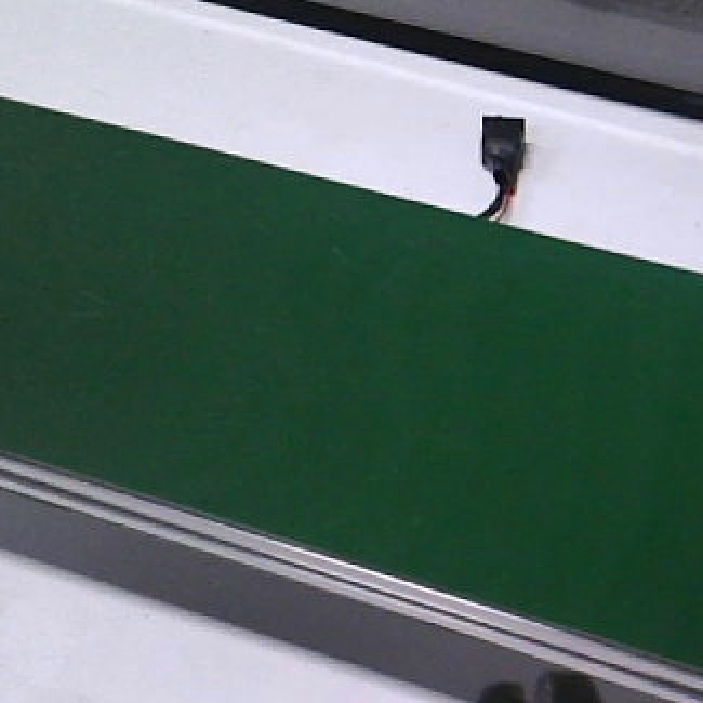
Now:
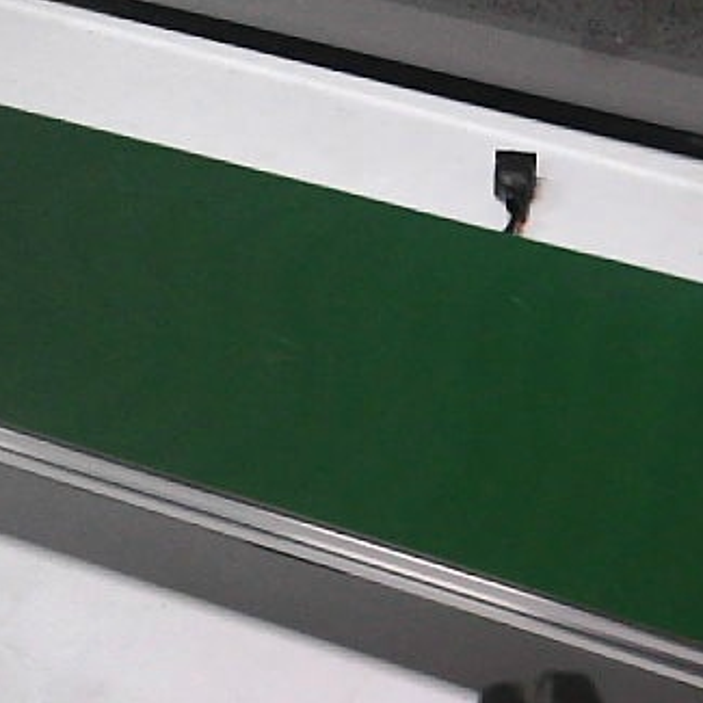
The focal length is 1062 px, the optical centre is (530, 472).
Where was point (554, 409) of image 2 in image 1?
[543, 415]
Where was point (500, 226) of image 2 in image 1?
[488, 200]
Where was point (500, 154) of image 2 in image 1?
[487, 120]
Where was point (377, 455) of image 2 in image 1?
[359, 469]
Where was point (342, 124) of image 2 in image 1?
[323, 88]
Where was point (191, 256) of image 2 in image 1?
[163, 251]
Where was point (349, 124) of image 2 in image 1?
[330, 88]
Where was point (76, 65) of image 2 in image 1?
[44, 29]
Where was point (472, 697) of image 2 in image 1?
out of view
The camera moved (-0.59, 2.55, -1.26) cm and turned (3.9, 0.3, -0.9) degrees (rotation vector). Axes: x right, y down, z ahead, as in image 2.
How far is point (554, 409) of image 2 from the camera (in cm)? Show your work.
Same point in image 1: (543, 415)
Lens distortion: small
With the camera's turn undone = (543, 415) rotated by (-3.9, -0.3, 0.9) degrees = (538, 488)
Shift in y = 488 - 409 = 79 px
Pixels from centre = 488 - 472 = 16 px
Depth = (focal length × move down - pixels from centre × move ahead) / shift = (1062 × 2.55 - 16 × (-1.26)) / 79 = (2708.1 - (-20.16)) / 79 = 2728.26 / 79 = 34.5 cm
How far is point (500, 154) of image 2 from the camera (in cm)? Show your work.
Same point in image 1: (487, 120)
Lens distortion: small
With the camera's turn undone = (487, 120) rotated by (-3.9, -0.3, 0.9) degrees = (487, 198)
Shift in y = 198 - 154 = 44 px
Pixels from centre = 198 - 472 = -274 px
Depth = (focal length × move down - pixels from centre × move ahead) / shift = (1062 × 2.55 - (-274) × (-1.26)) / 44 = (2708.1 - 345.24) / 44 = 2362.86 / 44 = 53.7 cm
